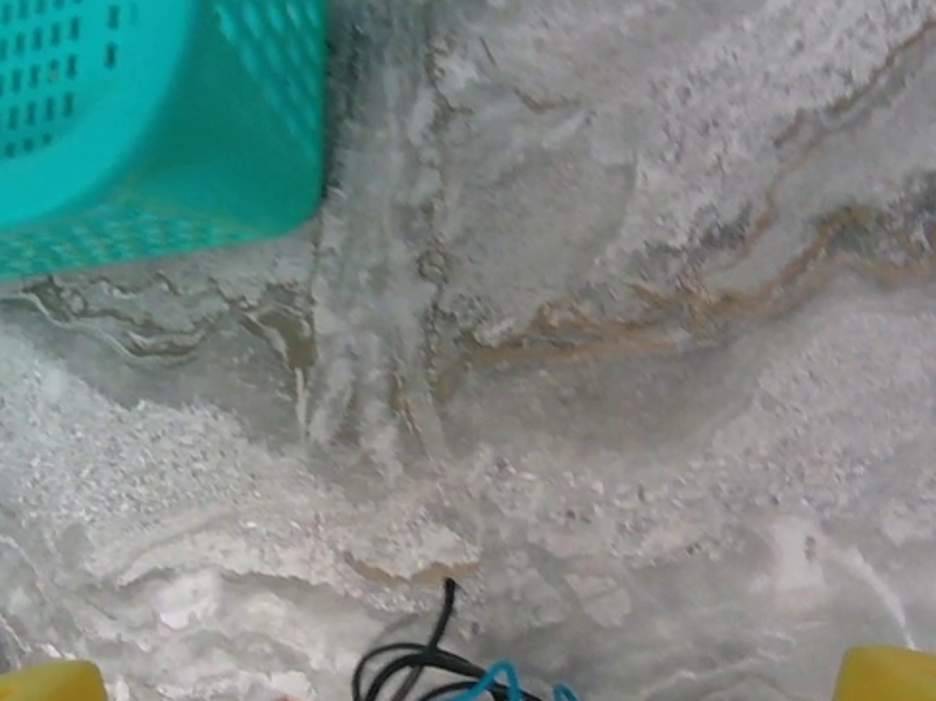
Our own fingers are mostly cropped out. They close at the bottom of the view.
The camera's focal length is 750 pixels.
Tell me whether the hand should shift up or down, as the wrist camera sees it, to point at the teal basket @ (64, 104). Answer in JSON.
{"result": "up"}
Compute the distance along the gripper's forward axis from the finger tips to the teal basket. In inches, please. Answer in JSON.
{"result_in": 8.7}
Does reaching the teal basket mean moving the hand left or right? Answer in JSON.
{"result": "left"}
